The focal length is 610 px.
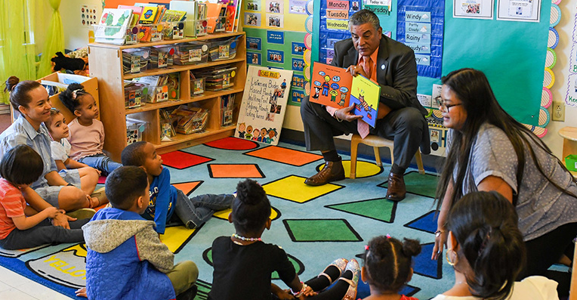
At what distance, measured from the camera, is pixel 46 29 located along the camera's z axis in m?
6.77

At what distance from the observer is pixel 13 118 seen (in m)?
4.37

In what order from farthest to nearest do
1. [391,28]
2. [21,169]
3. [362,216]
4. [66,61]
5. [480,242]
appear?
1. [66,61]
2. [391,28]
3. [362,216]
4. [21,169]
5. [480,242]

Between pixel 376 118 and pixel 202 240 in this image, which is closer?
pixel 202 240

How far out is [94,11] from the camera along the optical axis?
643 centimetres

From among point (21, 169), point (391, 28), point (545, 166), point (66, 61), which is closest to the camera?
point (545, 166)

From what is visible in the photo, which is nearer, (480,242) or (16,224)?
(480,242)

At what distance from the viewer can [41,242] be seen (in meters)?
3.14

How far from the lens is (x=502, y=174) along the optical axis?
2.24m

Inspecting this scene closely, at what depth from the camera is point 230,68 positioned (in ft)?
17.6

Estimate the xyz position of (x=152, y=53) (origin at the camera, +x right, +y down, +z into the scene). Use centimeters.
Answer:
(-106, -75, 469)

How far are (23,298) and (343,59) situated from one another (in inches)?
101

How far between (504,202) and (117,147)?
348cm

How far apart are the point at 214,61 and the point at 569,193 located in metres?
3.40

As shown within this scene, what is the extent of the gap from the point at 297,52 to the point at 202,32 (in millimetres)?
804

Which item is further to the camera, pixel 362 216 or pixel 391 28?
pixel 391 28

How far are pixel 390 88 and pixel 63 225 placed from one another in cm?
216

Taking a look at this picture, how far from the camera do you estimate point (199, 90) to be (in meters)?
5.11

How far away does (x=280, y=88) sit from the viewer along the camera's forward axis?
17.1ft

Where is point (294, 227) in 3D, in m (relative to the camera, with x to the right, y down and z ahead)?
(0.03, 0.43, 3.41)

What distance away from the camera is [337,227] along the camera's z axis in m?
3.40

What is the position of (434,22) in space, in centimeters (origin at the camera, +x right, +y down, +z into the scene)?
(103, -90, 428)

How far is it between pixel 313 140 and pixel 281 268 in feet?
6.79
